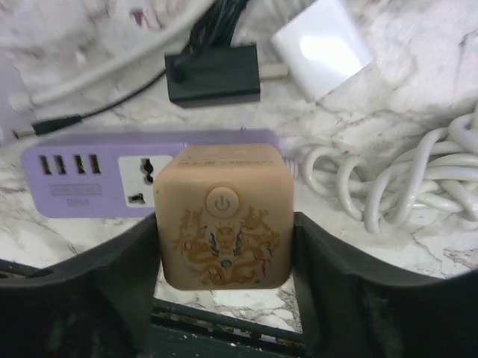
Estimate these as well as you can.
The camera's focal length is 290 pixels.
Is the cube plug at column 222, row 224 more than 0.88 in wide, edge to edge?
yep
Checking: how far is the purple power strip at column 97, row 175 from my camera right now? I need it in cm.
The purple power strip at column 97, row 175 sits about 17.8 cm away.
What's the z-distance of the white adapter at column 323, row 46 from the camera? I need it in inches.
Looks like 6.0 in.
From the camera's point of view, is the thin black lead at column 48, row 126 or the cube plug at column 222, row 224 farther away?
That would be the thin black lead.
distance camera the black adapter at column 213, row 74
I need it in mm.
Depth: 150 mm.
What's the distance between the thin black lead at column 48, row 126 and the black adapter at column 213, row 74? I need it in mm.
The distance is about 100 mm.
